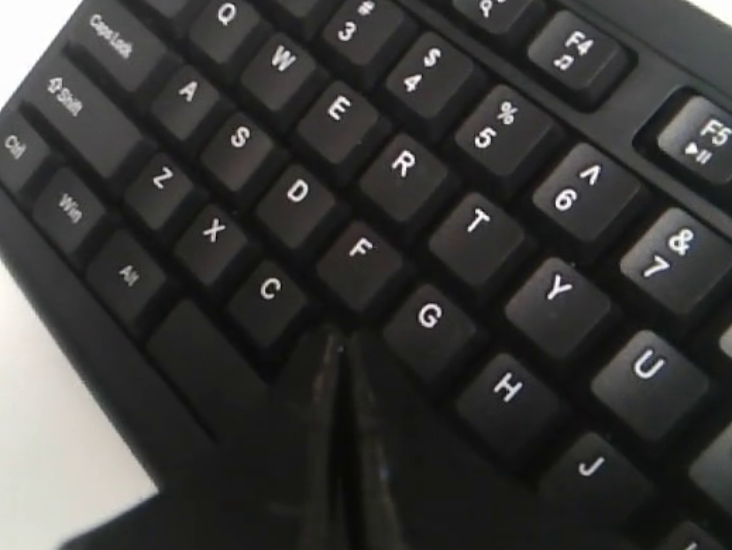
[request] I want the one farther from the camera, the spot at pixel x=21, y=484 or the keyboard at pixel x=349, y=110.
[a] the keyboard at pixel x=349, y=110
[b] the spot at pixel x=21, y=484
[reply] b
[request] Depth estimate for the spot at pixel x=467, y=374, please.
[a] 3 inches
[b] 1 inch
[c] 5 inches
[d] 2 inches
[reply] c
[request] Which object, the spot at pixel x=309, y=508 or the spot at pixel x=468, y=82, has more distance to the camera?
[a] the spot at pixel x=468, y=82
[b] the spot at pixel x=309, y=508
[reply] a
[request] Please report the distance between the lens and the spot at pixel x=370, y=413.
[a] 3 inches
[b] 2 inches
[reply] a
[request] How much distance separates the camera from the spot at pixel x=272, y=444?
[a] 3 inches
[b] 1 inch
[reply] a
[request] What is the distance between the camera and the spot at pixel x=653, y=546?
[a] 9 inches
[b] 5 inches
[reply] b
